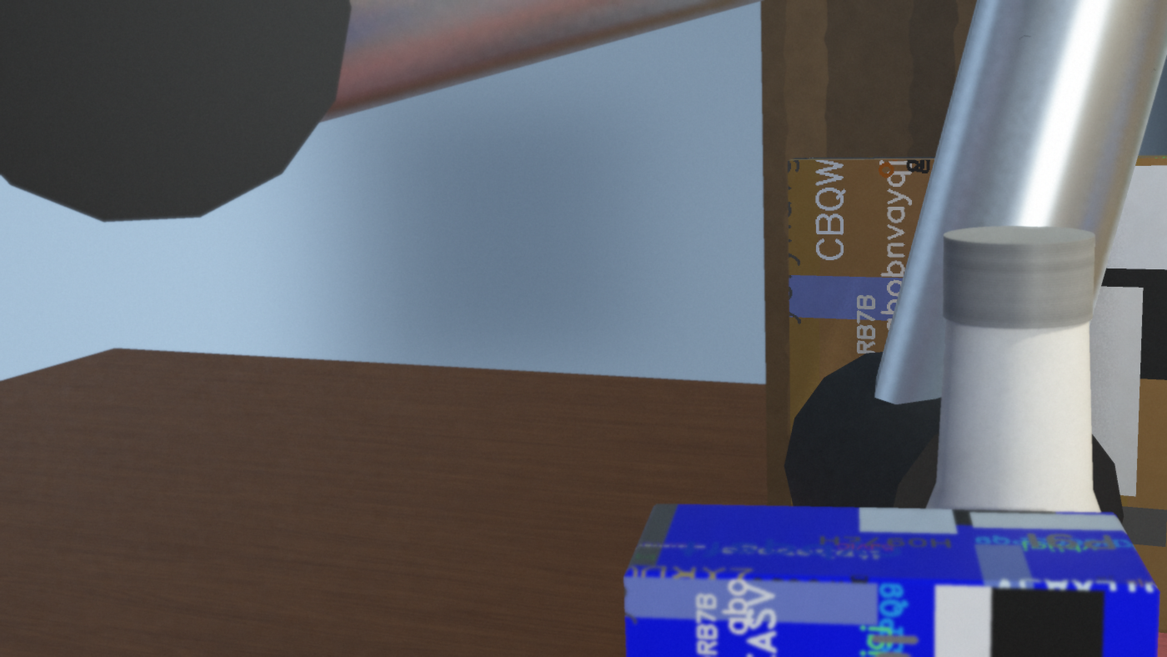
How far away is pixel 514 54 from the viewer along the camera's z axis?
356 mm

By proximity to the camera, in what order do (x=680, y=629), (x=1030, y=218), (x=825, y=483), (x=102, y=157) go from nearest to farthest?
(x=680, y=629), (x=102, y=157), (x=1030, y=218), (x=825, y=483)

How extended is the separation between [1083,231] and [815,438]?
22.3 cm

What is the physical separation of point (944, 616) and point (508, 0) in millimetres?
176

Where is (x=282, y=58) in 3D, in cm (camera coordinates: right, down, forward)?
(-6.0, -5.4, 29.0)

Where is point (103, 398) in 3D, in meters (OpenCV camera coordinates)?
(-1.747, 0.256, 5.316)

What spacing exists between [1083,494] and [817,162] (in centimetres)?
61.7

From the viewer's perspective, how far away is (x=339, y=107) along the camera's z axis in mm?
338

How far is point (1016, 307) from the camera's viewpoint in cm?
29.0

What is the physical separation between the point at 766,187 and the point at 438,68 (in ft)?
10.640

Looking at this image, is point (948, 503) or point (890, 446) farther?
point (890, 446)

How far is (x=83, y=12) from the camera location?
0.920 feet

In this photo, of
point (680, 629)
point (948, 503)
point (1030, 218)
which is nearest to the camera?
point (680, 629)

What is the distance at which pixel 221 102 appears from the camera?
0.948ft

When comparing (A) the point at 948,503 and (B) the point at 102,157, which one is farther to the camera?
(A) the point at 948,503

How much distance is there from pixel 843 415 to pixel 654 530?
251mm

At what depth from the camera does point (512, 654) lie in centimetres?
290.5

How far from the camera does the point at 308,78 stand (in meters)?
0.292

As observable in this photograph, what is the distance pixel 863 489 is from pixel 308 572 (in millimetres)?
3077

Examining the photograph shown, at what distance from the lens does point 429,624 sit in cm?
307.1

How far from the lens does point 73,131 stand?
0.284 meters

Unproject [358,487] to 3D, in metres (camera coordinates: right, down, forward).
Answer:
(-0.629, 0.445, 4.088)
